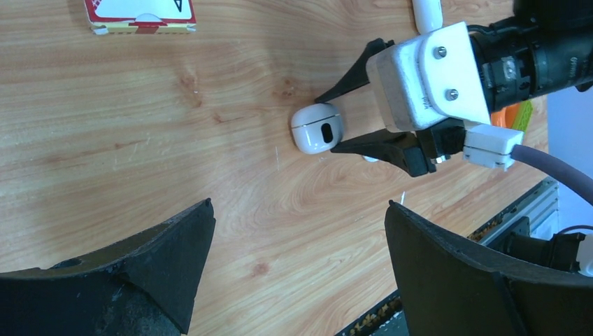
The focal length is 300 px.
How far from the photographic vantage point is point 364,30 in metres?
0.342

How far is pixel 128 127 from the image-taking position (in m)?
0.214

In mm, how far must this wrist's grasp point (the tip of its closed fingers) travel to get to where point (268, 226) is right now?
143

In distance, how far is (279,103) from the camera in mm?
284

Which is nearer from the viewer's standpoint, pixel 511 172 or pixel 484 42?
pixel 484 42

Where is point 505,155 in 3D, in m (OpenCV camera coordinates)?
(0.099, -0.008, 0.145)

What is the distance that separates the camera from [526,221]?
627mm

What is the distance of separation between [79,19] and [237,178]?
0.155m

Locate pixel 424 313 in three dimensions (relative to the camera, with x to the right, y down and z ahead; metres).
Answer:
(0.042, 0.049, 0.103)

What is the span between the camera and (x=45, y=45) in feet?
0.612

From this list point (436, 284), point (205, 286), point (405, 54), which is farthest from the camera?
point (205, 286)

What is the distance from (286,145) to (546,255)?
52.3 cm

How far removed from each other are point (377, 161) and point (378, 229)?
8.5cm

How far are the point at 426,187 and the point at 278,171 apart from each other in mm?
243

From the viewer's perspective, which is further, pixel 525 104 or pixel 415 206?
pixel 525 104

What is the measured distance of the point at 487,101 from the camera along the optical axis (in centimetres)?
20.2

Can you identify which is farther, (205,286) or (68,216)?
(205,286)

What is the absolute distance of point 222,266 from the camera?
261mm

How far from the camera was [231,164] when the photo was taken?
0.855 feet

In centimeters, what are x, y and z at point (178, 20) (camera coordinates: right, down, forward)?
(-8.6, -10.5, 21.0)

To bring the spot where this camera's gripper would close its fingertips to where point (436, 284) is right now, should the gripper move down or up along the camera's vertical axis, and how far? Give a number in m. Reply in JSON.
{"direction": "down", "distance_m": 0.018}

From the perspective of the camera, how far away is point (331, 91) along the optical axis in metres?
0.272

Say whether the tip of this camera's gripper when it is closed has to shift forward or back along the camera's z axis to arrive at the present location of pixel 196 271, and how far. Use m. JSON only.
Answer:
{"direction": "back", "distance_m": 0.023}

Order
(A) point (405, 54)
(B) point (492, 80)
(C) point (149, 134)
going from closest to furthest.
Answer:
(A) point (405, 54), (B) point (492, 80), (C) point (149, 134)

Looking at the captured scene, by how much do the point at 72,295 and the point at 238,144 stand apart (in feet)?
0.697

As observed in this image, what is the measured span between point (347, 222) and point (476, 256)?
26.1cm

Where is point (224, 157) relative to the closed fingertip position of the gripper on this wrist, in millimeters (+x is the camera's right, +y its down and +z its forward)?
(-64, -28, 107)
